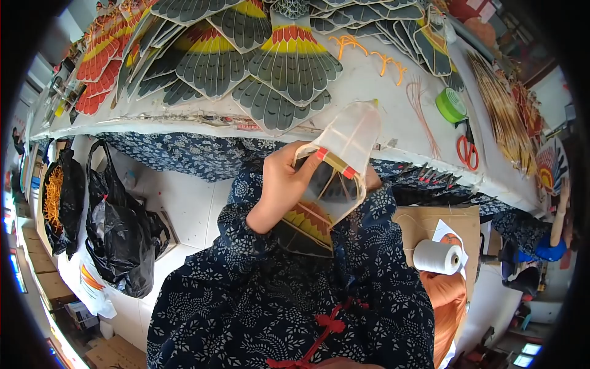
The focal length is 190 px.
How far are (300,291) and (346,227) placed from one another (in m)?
0.16

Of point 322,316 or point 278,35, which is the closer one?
point 322,316

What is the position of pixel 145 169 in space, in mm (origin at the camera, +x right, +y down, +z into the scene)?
(-1223, -157, 1186)

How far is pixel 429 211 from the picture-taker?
607mm

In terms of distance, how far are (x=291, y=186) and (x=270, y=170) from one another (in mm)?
35

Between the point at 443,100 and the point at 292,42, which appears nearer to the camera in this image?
the point at 292,42

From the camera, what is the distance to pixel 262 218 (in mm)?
269

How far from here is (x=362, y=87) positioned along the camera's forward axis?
15.37 inches

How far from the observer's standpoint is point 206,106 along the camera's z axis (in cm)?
35.4

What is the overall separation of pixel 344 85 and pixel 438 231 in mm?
655

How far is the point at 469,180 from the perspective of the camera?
1.408ft

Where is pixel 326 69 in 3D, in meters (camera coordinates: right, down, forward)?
(0.068, -0.264, 0.356)

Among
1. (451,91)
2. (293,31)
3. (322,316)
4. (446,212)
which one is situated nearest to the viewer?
(322,316)

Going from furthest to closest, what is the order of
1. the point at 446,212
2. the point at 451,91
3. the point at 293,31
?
1. the point at 446,212
2. the point at 451,91
3. the point at 293,31

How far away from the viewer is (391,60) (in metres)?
0.41

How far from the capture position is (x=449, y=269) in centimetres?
39.7

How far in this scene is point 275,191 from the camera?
25.7 centimetres

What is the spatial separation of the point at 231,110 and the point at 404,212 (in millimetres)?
612

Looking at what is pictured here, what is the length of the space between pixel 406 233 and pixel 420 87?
495 mm

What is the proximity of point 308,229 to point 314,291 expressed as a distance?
135mm

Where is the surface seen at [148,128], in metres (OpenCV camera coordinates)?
(-0.424, -0.175, 0.406)

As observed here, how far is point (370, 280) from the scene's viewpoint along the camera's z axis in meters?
0.31

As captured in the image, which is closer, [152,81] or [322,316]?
[322,316]
